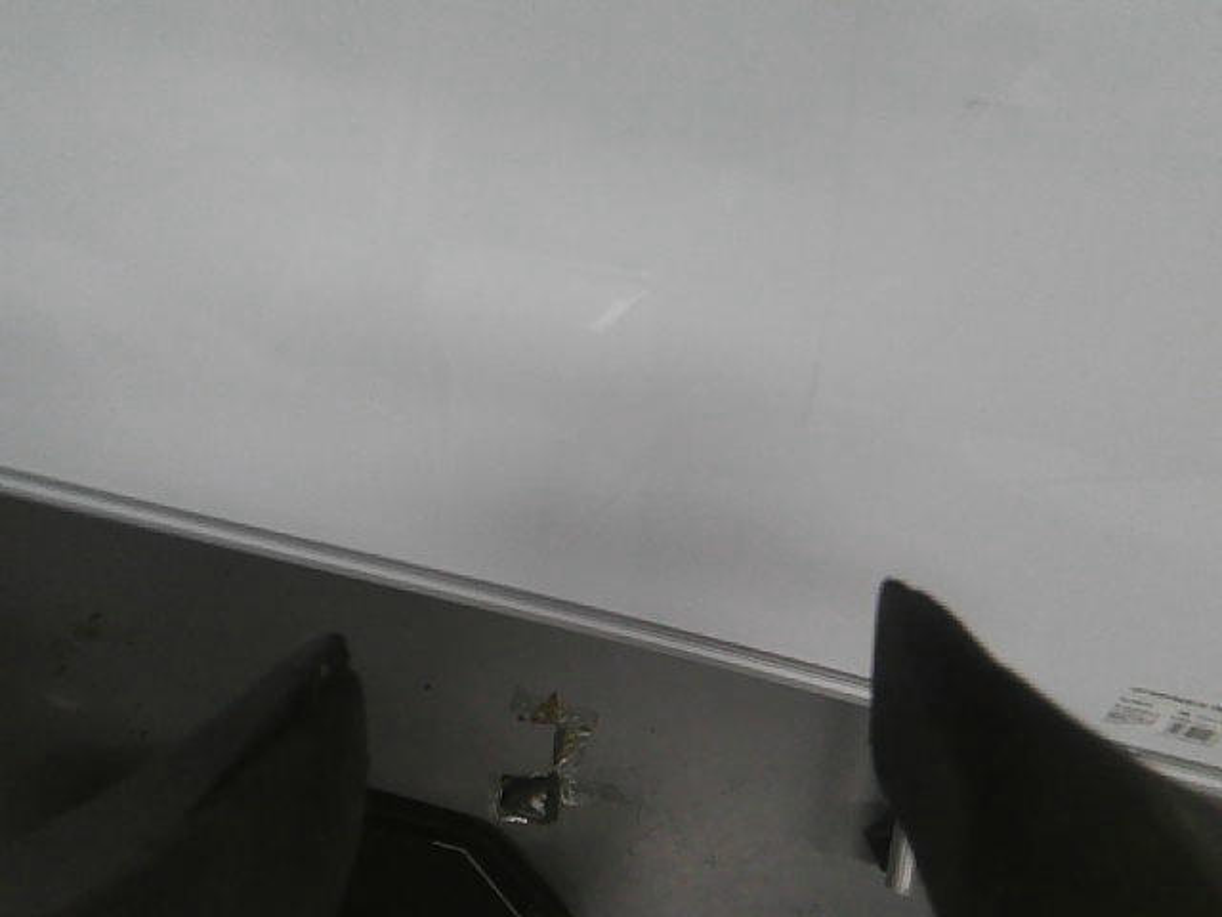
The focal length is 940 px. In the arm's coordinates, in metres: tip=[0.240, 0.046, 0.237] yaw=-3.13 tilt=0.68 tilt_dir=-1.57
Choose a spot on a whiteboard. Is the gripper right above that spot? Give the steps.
Whiteboard: pixel (611, 249)
Going straight down, the gripper lands at: (619, 744)
Error right in the picture ≈ 0.000 m
Error up in the picture ≈ 0.140 m
Picture right, in the arm's axes = (cos(yaw), sin(yaw)) = (cos(-3.13), sin(-3.13)) = (-1.000, -0.012)
Picture up, in the arm's axes = (-sin(yaw), cos(yaw)) = (0.012, -1.000)
Move = error right · picture right + error up · picture up = 0.000 · (-1.000, -0.012) + 0.140 · (0.012, -1.000) = (0.002, -0.140) m
Target = tip + move = (0.240, 0.046) + (0.002, -0.140) = (0.242, -0.094) m
Length of the move = √(0.002² + (-0.140)²) = 0.140 m
Lined up (within 0.02 m)? 0.140 ≥ 0.02, so no
